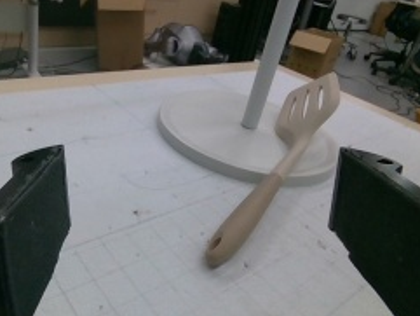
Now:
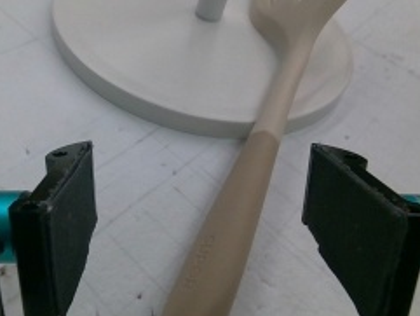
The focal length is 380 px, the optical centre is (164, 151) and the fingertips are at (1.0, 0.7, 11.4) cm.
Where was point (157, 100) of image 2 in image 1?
[215, 157]
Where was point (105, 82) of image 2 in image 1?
[187, 147]
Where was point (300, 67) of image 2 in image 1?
[301, 150]
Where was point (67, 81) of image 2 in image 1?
[165, 147]
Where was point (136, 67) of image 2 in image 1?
[205, 143]
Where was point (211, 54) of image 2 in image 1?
[249, 144]
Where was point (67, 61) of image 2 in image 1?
[165, 139]
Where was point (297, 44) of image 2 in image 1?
[299, 139]
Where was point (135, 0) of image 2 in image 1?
[206, 115]
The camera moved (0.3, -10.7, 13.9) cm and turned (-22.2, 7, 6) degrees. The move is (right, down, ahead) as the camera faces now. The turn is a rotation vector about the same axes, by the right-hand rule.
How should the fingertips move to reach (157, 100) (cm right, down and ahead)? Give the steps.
Same point in image 1: (215, 157)
Lens distortion: small
Without the rotation = (215, 157) rotated by (22.2, -7, -6) degrees = (162, 0)
Disparity in y = 0 − 100 = -100 px
Pixels from centre = 0 − 151 = -151 px
Depth = (focal length × move down − pixels from centre × move ahead) / disparity = (380 × (-10.7) − (-151) × 13.9) / (-100) = (-4066 − (-2098.9)) / (-100) = -1967.1 / (-100) = 19.7 cm
Right of the camera = (x − centre x) × depth / focal length = (157 − 164) × 19.7 / 380 = -0.4 cm
Down from the camera = (y − centre y) × depth / focal length = (100 − 151) × 19.7 / 380 = -2.6 cm
Offset = (right, down, depth) − fingertips = (-0.4, -2.6, 19.7) − (1.0, 0.7, 11.4) = (-1.4, -3.3, 8.3) cm
Would the fingertips close on that exact spot? no
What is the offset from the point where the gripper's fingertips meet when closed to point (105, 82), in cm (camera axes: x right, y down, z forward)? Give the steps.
Same point in image 1: (187, 147)
Lens distortion: small
Without the rotation = (187, 147) rotated by (22.2, -7, -6) degrees = (131, -9)
Disparity in y = -9 − 82 = -91 px
Pixels from centre = -9 − 151 = -160 px
Depth = (focal length × move down − pixels from centre × move ahead) / disparity = (380 × (-10.7) − (-160) × 13.9) / (-91) = (-4066 − (-2224)) / (-91) = -1842 / (-91) = 20.2 cm
Right of the camera = (x − centre x) × depth / focal length = (105 − 164) × 20.2 / 380 = -3.1 cm
Down from the camera = (y − centre y) × depth / focal length = (82 − 151) × 20.2 / 380 = -3.7 cm
Offset = (right, down, depth) − fingertips = (-3.1, -3.7, 20.2) − (1.0, 0.7, 11.4) = (-4.1, -4.4, 8.8) cm
Would the fingertips close on that exact spot? no
